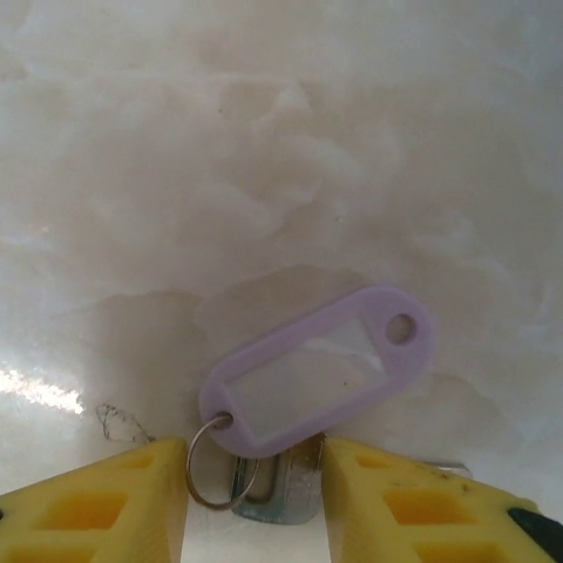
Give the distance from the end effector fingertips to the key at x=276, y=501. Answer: Around 14 mm, I'd say.
